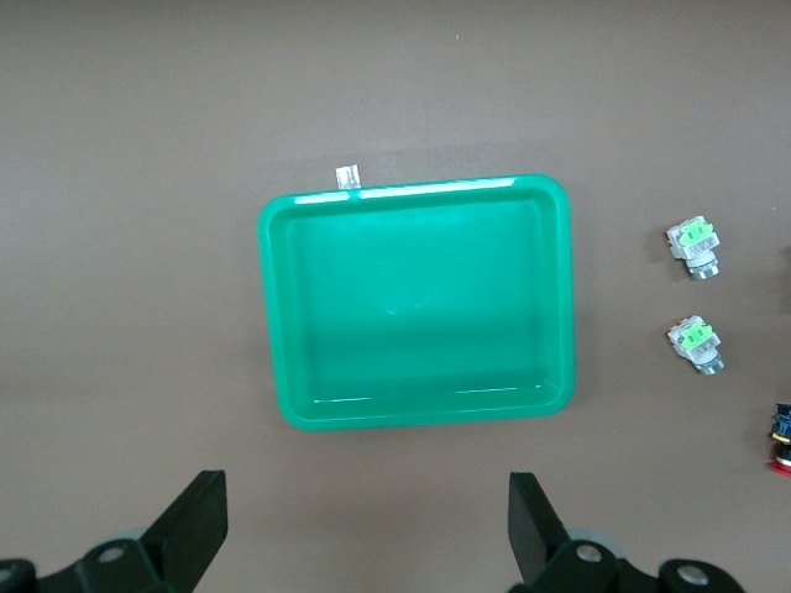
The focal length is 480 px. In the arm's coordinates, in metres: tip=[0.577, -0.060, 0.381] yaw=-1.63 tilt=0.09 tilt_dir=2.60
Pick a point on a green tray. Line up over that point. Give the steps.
Green tray: at (414, 303)
Spot straight below the gripper: (404, 301)
Offset right in the image ≈ 0.012 m
Offset up in the image ≈ -0.002 m
Image right, in the arm's axes = (cos(yaw), sin(yaw)) = (cos(-1.63), sin(-1.63)) = (-0.059, -0.998)
Image up, in the arm's axes = (-sin(yaw), cos(yaw)) = (0.998, -0.059)
Move = offset right × image right + offset up × image up = 0.012 × (-0.059, -0.998) + (-0.002) × (0.998, -0.059) = (-0.003, -0.012) m
New position = tip + move = (0.577, -0.060) + (-0.003, -0.012) = (0.574, -0.072) m
Distance to move = √((-0.003)² + (-0.012)²) = 0.012 m
Lined up before the move (within 0.02 m)? 0.012 < 0.02, so yes
